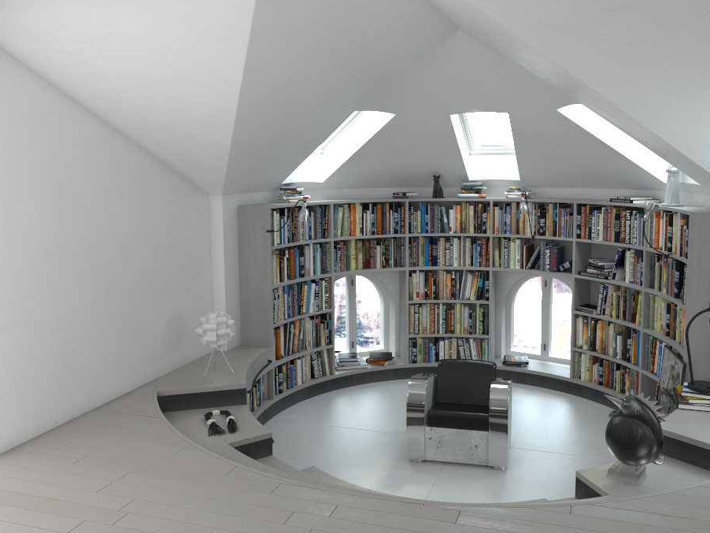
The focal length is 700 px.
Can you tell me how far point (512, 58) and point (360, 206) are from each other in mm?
2732

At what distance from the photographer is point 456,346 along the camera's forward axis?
8274 millimetres

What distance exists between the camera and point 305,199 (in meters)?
7.17

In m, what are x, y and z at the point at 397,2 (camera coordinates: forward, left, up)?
(4.44, -0.28, 1.71)

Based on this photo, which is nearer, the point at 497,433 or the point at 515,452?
the point at 497,433

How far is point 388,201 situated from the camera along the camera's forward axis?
7.66 metres

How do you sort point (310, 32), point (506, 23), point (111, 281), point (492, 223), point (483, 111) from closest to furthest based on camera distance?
1. point (506, 23)
2. point (310, 32)
3. point (111, 281)
4. point (483, 111)
5. point (492, 223)

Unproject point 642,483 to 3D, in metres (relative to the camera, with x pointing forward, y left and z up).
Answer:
(4.22, -1.73, -1.31)

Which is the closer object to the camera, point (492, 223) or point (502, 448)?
point (502, 448)

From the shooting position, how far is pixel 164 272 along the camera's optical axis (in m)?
5.89

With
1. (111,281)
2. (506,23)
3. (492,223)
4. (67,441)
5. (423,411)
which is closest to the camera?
(506,23)

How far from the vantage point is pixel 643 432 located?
4108mm

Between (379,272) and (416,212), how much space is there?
85cm

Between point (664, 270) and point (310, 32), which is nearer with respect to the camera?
point (310, 32)

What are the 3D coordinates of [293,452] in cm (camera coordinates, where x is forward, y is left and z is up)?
(605, 53, -158)

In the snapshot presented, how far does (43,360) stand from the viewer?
184 inches

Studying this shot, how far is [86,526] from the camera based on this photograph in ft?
11.5

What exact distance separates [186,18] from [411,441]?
12.2 feet

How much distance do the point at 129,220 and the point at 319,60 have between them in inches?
78.4

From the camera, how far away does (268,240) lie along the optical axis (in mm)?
6648

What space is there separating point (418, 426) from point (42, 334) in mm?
2913

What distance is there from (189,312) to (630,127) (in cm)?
396

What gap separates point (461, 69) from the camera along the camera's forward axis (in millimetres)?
6165
